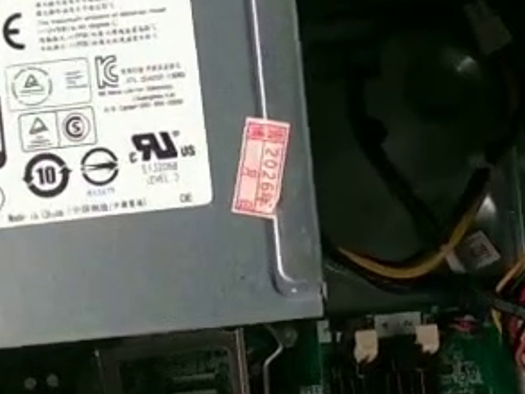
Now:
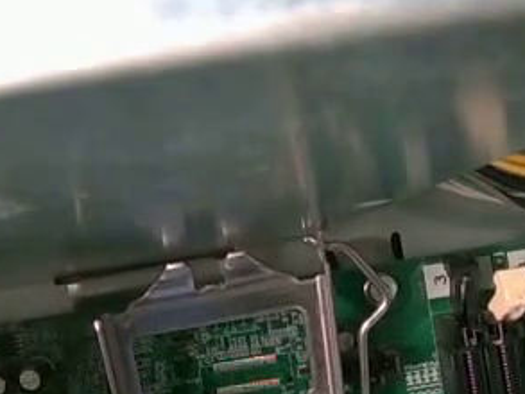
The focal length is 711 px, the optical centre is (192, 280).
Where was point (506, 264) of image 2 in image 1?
[372, 323]
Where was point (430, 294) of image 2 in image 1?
[321, 340]
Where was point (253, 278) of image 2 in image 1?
[197, 330]
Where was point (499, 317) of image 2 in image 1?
[358, 361]
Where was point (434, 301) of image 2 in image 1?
[323, 344]
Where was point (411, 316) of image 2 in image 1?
[308, 352]
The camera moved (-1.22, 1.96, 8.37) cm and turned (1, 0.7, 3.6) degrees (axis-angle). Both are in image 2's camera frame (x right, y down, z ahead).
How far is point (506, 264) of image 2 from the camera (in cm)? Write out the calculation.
Same point in image 1: (372, 323)
Lens distortion: small
Corrected for the turn = (372, 323) rotated by (-1, -0.7, -3.6) degrees = (366, 324)
Shift in x = 366 - 506 = -140 px
Pixels from centre = 366 - 192 = 174 px
Depth = (focal length * move right - pixels from centre * move ahead) / shift = (711 * (-1.22) - 174 * 8.37) / (-140) = (-867.42 - 1456.38) / (-140) = -2323.8 / (-140) = 16.6 cm
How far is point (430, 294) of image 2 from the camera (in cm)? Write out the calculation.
Same point in image 1: (321, 340)
Lens distortion: small
Corrected for the turn = (321, 340) rotated by (-1, -0.7, -3.6) degrees = (316, 344)
Shift in x = 316 - 430 = -114 px
Pixels from centre = 316 - 192 = 124 px
Depth = (focal length * move right - pixels from centre * move ahead) / shift = (711 * (-1.22) - 124 * 8.37) / (-114) = (-867.42 - 1037.88) / (-114) = -1905.3 / (-114) = 16.7 cm
